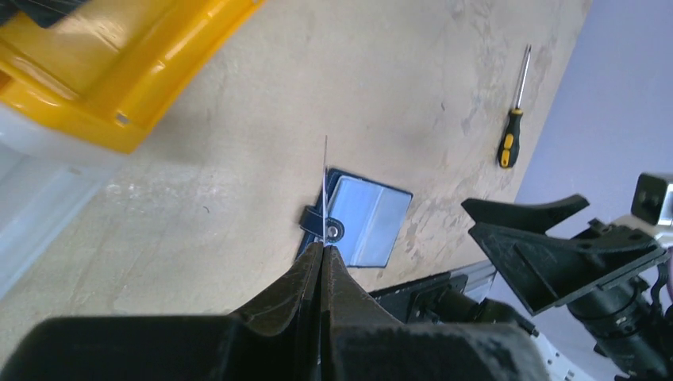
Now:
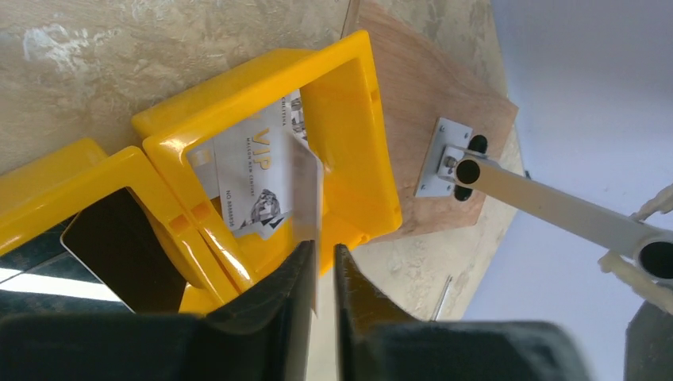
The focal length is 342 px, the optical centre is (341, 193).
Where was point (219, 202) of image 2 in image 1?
out of view
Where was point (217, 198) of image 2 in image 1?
out of view
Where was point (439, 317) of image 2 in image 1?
[520, 107]
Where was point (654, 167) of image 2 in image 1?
out of view
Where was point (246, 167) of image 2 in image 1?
out of view
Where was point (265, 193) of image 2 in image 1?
out of view
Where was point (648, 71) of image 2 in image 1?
out of view
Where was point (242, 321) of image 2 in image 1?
on the gripper
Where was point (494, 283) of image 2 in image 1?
[584, 67]
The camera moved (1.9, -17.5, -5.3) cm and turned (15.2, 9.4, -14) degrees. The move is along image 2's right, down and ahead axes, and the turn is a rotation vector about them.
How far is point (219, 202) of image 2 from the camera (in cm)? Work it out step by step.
Same point in image 1: out of view, so can't triangulate
Depth ≈ 20.7 cm
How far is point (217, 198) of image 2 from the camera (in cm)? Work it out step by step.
Same point in image 1: out of view, so can't triangulate
Depth ≈ 20.6 cm
